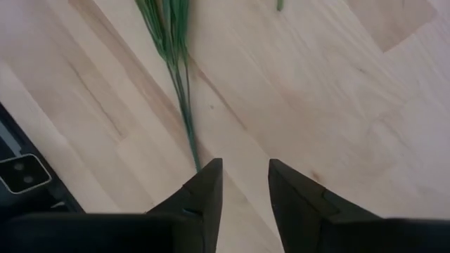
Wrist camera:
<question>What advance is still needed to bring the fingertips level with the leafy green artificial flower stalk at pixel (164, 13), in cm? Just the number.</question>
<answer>15.7</answer>
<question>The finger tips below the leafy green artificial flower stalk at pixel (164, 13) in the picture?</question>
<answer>yes</answer>
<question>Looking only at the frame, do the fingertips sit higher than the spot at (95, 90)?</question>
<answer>no</answer>
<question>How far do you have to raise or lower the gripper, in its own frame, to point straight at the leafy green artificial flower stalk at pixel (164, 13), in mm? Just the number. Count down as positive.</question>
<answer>-84</answer>
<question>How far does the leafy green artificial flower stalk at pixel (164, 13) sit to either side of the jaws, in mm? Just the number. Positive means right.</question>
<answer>-72</answer>
